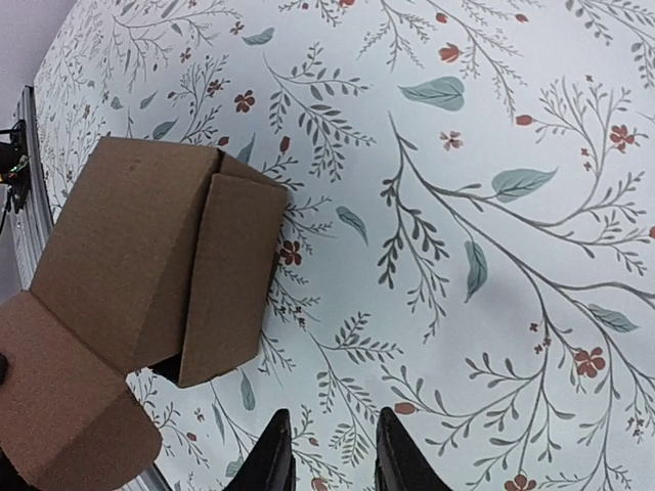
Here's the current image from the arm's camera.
- What is the distance between the camera and the surface at (464,161), in millimetres? Answer in JSON.
- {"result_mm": 153}
- In terms of distance from the camera, does the surface at (426,47) exceed the surface at (206,44)? Answer in JSON.
- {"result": false}
- The surface at (494,318) from the surface at (206,44), distance, in millimetres? Answer in JSON.
- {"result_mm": 270}
- How far away from the viewer does the surface at (48,250) sit, in millimetres? Answer in JSON.
- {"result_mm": 147}
- Which is nearer to us in this shot, the surface at (563,409) or the surface at (335,53)? Answer in JSON.
- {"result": "surface at (563,409)"}
- In this picture, how far from the camera is the surface at (494,318), in millimetres? Answer in JSON.
- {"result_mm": 145}
- How distant is the surface at (335,53) from the surface at (48,250), in millimetres? Answer in JSON.
- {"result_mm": 197}
